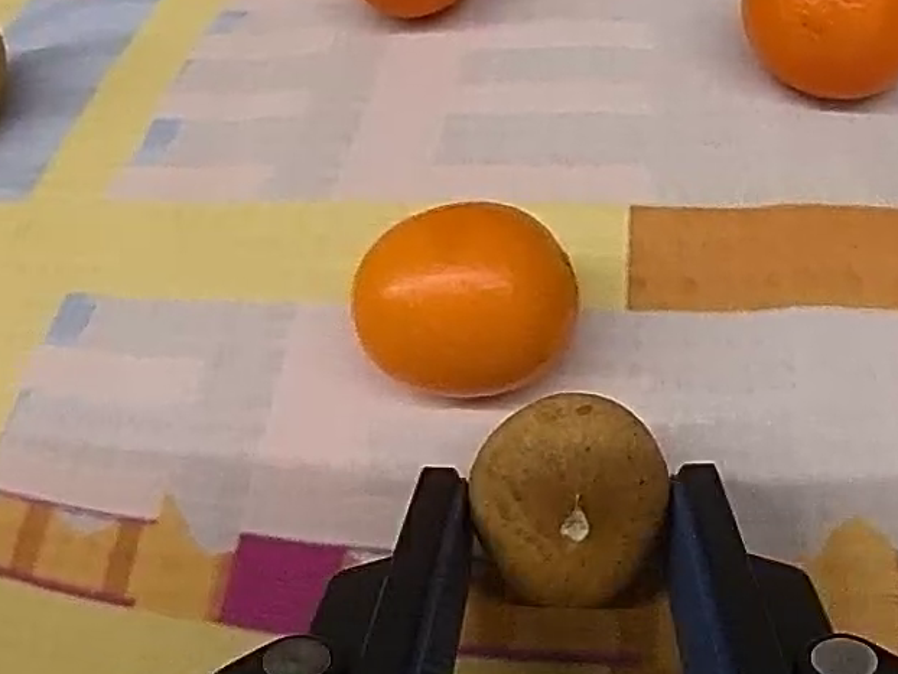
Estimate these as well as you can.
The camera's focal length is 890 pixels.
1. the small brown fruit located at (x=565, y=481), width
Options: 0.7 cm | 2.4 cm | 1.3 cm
2.4 cm
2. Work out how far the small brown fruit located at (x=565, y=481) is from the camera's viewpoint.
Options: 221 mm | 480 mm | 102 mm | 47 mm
102 mm
